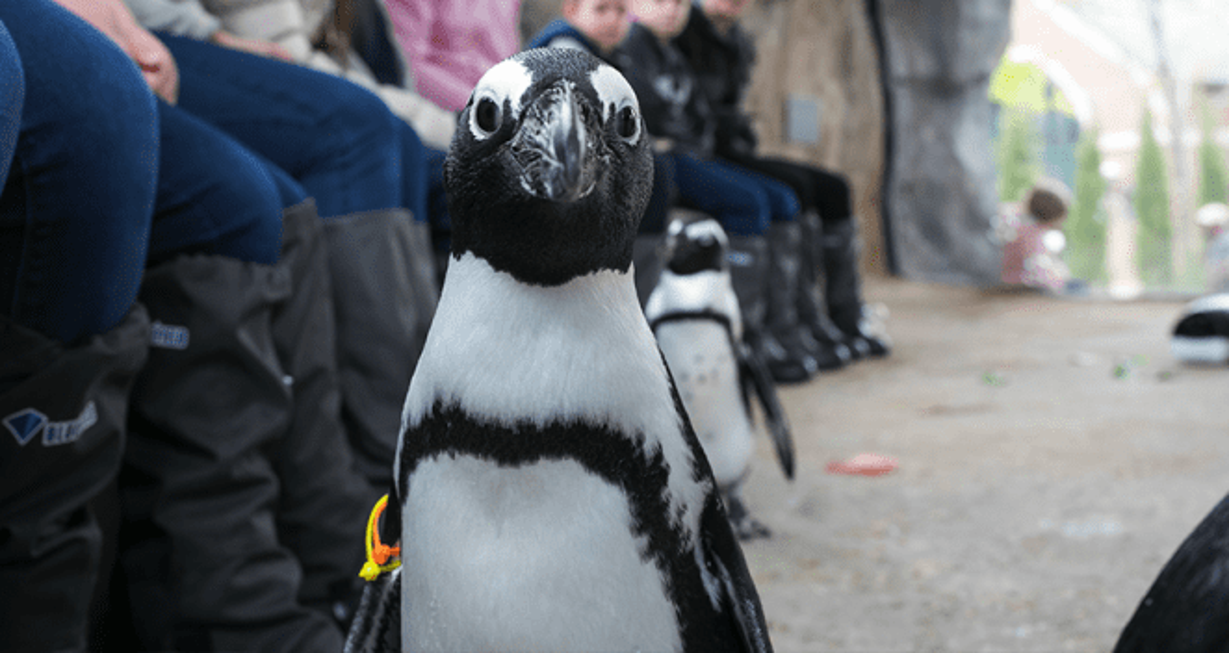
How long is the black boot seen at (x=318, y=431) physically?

0.4 m.

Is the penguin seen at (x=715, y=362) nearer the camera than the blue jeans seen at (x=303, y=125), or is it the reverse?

The blue jeans.

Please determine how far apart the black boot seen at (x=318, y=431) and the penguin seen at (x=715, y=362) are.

0.6 m.

